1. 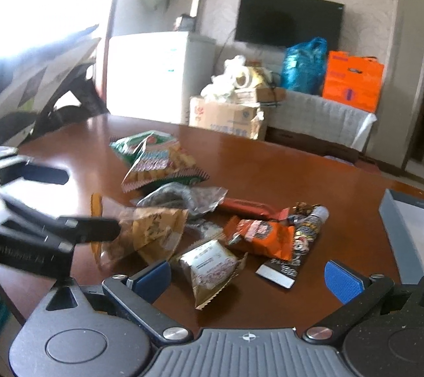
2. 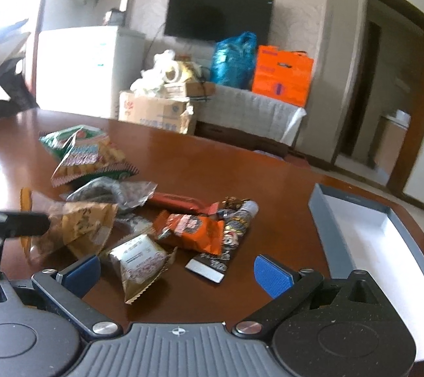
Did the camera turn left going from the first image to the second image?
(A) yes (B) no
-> (B)
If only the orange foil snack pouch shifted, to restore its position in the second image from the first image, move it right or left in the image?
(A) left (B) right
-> (A)
